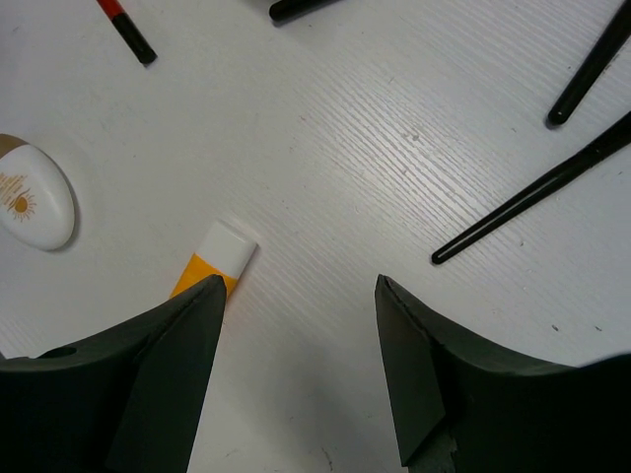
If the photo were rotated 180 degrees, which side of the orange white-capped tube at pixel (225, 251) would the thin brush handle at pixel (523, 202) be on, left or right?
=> left
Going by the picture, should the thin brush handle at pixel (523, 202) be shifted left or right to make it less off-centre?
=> left
